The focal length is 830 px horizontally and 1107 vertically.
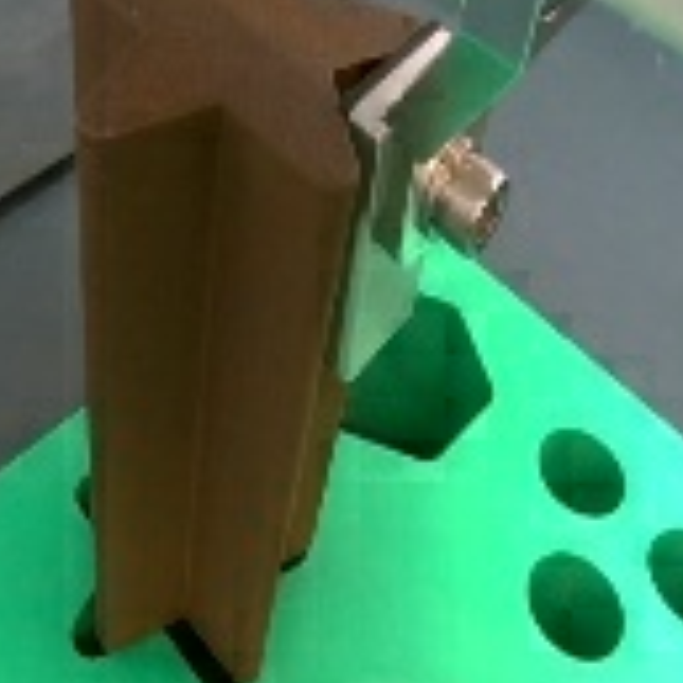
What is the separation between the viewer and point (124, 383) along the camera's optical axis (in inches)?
5.07

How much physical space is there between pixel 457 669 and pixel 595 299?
186 millimetres

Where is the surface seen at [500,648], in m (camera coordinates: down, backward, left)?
(0.052, -0.191, -0.035)

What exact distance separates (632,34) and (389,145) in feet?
1.296

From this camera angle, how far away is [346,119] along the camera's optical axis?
0.116m

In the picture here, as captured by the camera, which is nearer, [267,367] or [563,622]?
[267,367]

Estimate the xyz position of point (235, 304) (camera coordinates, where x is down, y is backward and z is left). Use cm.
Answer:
(-0.4, -12.5, 1.6)

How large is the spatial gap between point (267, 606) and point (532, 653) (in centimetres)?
6.7

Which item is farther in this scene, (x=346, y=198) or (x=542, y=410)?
(x=542, y=410)

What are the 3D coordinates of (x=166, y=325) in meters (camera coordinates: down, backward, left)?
(-0.002, -0.127, 0.027)

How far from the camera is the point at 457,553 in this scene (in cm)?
20.4

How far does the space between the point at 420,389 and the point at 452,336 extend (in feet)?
0.070

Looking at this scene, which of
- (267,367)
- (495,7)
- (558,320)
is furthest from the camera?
(558,320)

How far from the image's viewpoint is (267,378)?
12.7cm

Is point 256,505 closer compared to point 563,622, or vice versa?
point 256,505

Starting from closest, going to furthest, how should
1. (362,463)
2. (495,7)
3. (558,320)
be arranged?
(495,7), (362,463), (558,320)

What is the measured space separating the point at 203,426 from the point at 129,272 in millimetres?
32

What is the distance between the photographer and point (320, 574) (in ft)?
0.638

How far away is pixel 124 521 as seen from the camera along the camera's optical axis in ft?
0.482

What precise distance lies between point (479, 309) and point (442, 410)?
29 mm

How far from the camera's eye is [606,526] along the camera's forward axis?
0.704ft

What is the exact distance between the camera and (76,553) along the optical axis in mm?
187

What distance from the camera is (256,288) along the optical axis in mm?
121
